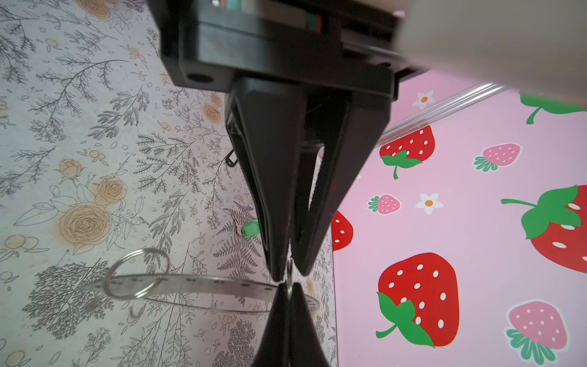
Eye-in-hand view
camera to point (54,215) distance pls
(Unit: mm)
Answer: 192 millimetres
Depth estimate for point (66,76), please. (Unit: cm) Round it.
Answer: 23 centimetres
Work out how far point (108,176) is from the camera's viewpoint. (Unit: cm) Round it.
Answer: 24 centimetres
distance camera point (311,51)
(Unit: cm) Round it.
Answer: 6 centimetres
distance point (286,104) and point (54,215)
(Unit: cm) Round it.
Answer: 26 centimetres
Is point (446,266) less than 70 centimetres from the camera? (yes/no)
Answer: yes
